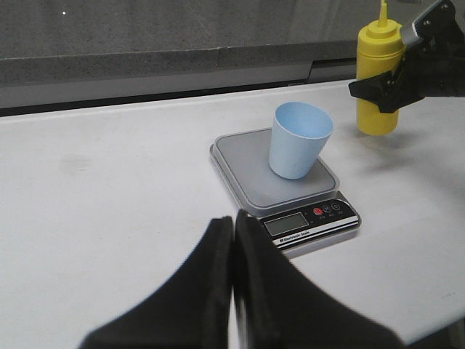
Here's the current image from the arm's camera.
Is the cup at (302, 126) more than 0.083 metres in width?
no
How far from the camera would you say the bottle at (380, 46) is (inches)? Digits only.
18.4
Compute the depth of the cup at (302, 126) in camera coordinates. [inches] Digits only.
18.8
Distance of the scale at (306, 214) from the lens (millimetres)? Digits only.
458
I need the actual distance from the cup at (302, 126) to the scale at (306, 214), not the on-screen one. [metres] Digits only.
0.117
